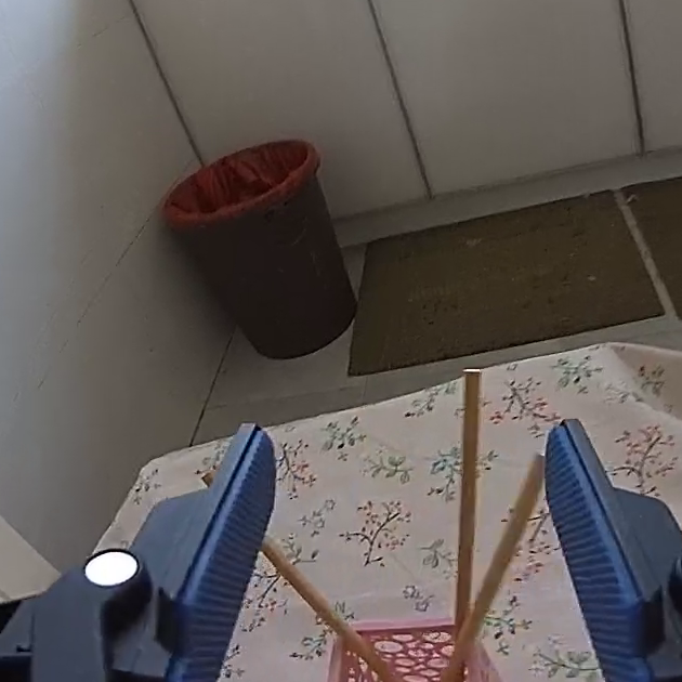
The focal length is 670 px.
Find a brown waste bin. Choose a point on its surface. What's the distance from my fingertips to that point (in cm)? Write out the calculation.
Where the fingertips would meet: at (417, 460), depth ~ 12.9 cm
Brown waste bin: at (251, 222), depth ~ 95.1 cm
Ahead = object depth - fingertip depth = 95.1 - 12.9 = 82.2 cm
Right of the fingertips ~ -23.4 cm
Down from the fingertips ~ -11.5 cm
Total distance = sqrt(ahead**2 + right**2 + down**2) = sqrt(82.2**2 + (-23.4)**2 + (-11.5)**2) = 86.2 cm
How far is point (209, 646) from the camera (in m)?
0.077
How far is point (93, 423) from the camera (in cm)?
78.3
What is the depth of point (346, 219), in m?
1.286
